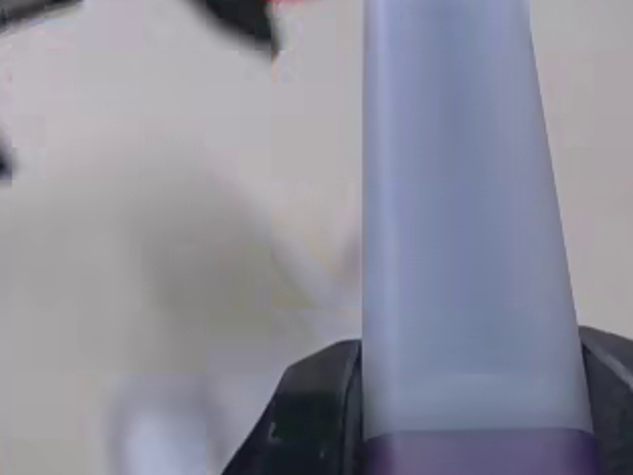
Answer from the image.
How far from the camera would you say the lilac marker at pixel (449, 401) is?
approximately 8.2 centimeters
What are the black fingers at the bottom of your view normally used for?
Gripping objects
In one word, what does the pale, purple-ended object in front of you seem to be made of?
Plastic
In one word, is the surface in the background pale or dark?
Pale
